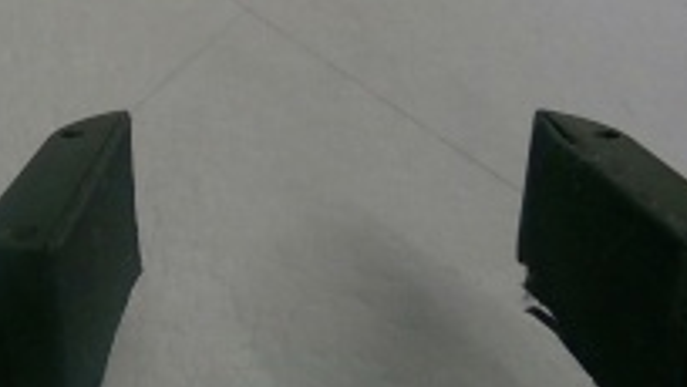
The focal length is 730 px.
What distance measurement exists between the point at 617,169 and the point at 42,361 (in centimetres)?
6.3

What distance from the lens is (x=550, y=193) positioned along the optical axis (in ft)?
0.310

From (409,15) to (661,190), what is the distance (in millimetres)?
94

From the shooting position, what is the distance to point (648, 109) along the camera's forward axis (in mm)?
157

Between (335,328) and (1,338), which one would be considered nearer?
(1,338)

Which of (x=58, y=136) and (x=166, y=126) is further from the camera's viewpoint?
(x=166, y=126)

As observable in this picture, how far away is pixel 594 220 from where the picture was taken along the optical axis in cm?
8.6

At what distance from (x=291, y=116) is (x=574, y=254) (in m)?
0.073

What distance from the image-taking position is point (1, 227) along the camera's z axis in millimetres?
68

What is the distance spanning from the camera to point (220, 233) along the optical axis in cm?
13.6

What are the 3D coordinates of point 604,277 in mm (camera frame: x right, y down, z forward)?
(28, 9, 85)

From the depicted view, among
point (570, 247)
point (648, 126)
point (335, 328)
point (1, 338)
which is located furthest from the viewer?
point (648, 126)

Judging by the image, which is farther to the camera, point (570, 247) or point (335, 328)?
point (335, 328)

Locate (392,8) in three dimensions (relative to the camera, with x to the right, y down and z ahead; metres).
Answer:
(0.011, -0.042, 0.163)

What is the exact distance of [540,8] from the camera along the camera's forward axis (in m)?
0.167

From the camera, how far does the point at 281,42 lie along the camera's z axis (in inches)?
6.15

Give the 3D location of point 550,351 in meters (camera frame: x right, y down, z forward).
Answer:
(0.035, 0.027, 0.133)

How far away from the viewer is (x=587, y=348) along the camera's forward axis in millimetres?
92

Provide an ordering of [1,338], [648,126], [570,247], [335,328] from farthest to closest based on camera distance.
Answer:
[648,126] → [335,328] → [570,247] → [1,338]

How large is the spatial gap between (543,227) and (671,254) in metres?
0.024

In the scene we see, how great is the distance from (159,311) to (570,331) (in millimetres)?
69

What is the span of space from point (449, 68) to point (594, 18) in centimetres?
3.7

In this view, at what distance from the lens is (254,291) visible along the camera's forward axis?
132mm
